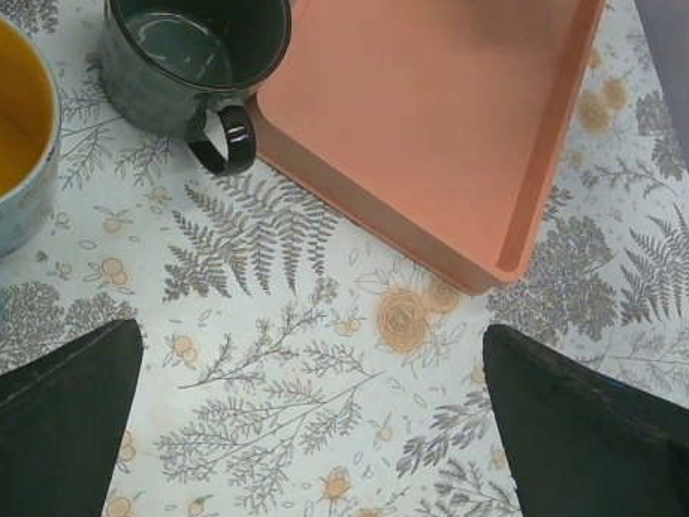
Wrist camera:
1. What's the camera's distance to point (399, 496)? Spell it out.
thirty-nine centimetres
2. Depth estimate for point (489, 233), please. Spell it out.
forty-four centimetres
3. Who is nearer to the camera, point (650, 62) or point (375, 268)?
point (375, 268)
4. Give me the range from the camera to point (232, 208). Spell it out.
thirty-six centimetres
